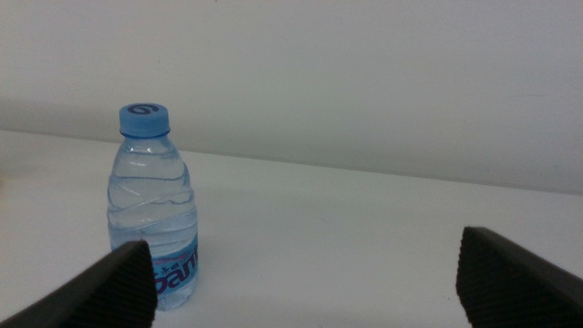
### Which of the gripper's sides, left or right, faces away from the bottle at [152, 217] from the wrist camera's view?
right

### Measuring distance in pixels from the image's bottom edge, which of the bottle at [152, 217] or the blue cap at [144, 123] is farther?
the blue cap

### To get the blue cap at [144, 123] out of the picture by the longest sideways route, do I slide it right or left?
right

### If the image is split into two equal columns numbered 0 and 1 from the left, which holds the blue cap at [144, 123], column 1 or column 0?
column 0

